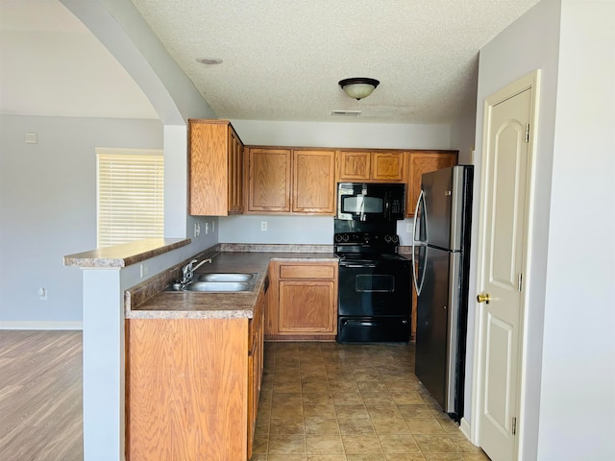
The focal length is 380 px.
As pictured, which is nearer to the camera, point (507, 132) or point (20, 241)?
point (507, 132)

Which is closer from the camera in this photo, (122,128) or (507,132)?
(507,132)

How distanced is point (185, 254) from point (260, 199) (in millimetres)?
1397

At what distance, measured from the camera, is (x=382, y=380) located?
10.5 ft

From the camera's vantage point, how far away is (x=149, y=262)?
2.15 m

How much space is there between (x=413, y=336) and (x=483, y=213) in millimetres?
2343

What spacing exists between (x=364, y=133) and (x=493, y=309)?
9.63 feet

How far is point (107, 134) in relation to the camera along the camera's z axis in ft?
14.2

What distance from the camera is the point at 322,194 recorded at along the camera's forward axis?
14.1ft

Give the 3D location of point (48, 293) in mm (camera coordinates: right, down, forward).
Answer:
(-2931, 712, 4332)

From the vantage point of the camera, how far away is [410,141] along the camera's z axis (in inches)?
182

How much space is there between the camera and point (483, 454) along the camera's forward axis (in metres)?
2.24

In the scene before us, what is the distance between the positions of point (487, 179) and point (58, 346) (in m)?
4.14

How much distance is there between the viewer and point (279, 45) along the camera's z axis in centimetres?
242

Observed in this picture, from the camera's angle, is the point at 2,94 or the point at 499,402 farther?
the point at 2,94

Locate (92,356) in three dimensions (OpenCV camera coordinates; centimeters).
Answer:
(-99, 58, 176)

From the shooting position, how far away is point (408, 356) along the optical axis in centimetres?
376

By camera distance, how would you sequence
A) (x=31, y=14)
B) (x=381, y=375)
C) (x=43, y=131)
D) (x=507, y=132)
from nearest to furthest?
1. (x=507, y=132)
2. (x=31, y=14)
3. (x=381, y=375)
4. (x=43, y=131)

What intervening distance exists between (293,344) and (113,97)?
3180 millimetres

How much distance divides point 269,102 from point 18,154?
2898 millimetres

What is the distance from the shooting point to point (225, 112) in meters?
4.20

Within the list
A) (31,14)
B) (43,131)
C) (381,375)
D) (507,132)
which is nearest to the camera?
(507,132)

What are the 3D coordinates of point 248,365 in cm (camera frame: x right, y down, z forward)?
(-30, 69, 196)
